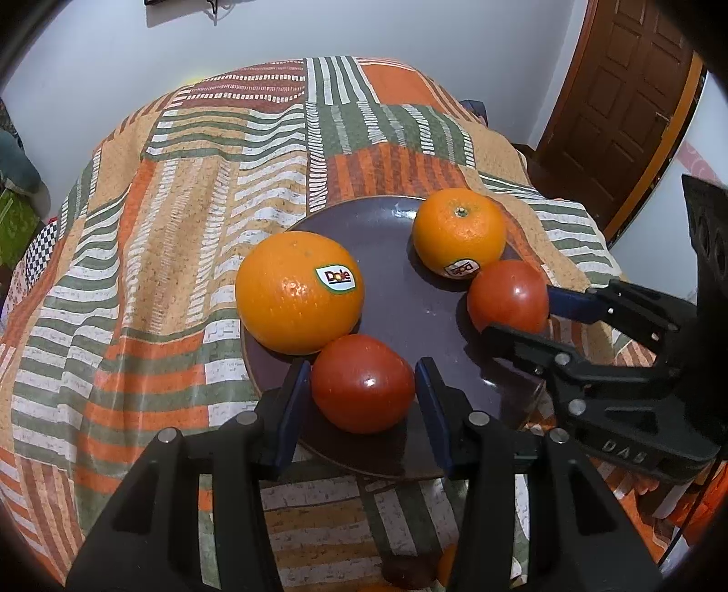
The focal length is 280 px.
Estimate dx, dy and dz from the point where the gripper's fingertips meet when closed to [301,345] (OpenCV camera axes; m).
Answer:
(-0.029, -0.011, -0.006)

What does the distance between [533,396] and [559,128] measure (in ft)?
6.958

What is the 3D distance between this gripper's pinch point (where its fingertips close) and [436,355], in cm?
5.0

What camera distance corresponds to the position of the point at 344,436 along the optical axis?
0.409 ft

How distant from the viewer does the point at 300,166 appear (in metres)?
0.239

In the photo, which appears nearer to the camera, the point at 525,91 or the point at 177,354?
the point at 177,354

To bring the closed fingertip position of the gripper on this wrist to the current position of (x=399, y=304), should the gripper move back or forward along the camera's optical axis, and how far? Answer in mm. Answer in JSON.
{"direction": "forward", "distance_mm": 44}

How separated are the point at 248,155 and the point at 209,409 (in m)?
0.254

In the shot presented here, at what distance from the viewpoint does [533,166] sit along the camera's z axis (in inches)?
63.79

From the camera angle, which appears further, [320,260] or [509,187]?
[509,187]

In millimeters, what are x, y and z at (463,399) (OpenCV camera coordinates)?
(33, 36, 86)

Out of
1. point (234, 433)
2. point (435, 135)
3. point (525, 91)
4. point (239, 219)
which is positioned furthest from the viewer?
point (525, 91)

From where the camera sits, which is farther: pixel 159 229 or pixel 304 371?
pixel 159 229

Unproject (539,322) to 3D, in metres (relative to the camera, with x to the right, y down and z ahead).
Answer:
(0.094, 0.015, 0.130)

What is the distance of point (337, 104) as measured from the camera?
315 mm

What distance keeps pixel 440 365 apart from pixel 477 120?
427 mm

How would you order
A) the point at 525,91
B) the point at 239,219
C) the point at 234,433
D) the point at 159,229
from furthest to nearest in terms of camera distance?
the point at 525,91, the point at 239,219, the point at 159,229, the point at 234,433

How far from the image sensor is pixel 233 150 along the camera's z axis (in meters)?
0.253

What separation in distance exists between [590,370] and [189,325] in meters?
0.221

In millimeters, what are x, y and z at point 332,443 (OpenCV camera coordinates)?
(-16, 72, 121)

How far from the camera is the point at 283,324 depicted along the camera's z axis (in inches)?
4.65

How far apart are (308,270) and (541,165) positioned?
2.242m

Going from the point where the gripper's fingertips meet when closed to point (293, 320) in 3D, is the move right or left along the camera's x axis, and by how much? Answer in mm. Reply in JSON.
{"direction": "left", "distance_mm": 31}

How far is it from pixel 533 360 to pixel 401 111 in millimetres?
341

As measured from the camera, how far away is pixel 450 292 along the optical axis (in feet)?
0.593

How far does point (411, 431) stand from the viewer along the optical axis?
13.0cm

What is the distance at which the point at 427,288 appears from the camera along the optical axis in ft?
0.597
